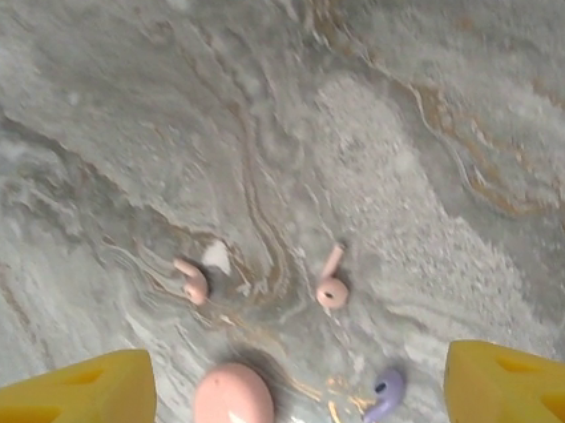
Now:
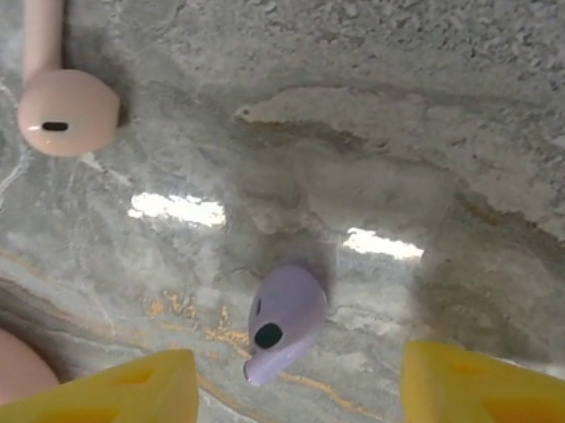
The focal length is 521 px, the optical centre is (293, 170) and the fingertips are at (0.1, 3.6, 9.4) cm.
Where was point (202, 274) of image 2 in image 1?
[356, 368]
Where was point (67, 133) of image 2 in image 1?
[331, 299]
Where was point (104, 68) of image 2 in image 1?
[345, 281]
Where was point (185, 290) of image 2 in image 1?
[346, 375]
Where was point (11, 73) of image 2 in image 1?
[312, 274]
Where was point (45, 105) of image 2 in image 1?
[327, 287]
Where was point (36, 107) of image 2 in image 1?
[324, 287]
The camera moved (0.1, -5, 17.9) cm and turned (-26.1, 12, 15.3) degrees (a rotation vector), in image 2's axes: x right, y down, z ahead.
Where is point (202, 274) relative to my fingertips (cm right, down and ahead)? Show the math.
Same point in image 1: (356, 368)
Lens distortion: small
Corrected for the turn = (356, 368) rotated by (26.1, -12, -15.3) degrees = (261, 115)
Disparity in y = 115 - 274 = -159 px
Pixels from centre = 115 - 170 = -55 px
Depth = (focal length * move down - pixels from centre * move ahead) / disparity = (521 * (-5) - (-55) * 17.9) / (-159) = (-2605 - (-984.5)) / (-159) = -1620.5 / (-159) = 10.2 cm
Right of the camera = (x - centre x) * depth / focal length = (202 - 293) * 10.2 / 521 = -1.8 cm
Down from the camera = (y - centre y) * depth / focal length = (274 - 170) * 10.2 / 521 = 2.0 cm
Offset = (right, down, depth) - fingertips = (-1.8, 2.0, 10.2) - (0.1, 3.6, 9.4) = (-1.9, -1.6, 0.8) cm
Between the fingers? maybe
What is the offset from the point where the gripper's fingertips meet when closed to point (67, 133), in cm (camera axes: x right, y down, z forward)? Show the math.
Same point in image 1: (331, 299)
Lens distortion: small
Corrected for the turn = (331, 299) rotated by (26.1, -12, -15.3) degrees = (221, 60)
Disparity in x = 221 - 67 = 154 px
Pixels from centre = 221 - 293 = -72 px
Depth = (focal length * move right - pixels from centre * move ahead) / disparity = (521 * 0.1 - (-72) * 17.9) / 154 = (52.1 - (-1288.8)) / 154 = 1340.9 / 154 = 8.7 cm
Right of the camera = (x - centre x) * depth / focal length = (67 - 293) * 8.7 / 521 = -3.8 cm
Down from the camera = (y - centre y) * depth / focal length = (133 - 170) * 8.7 / 521 = -0.6 cm
Offset = (right, down, depth) - fingertips = (-3.8, -0.6, 8.7) - (0.1, 3.6, 9.4) = (-3.9, -4.2, -0.7) cm
Between the fingers? no
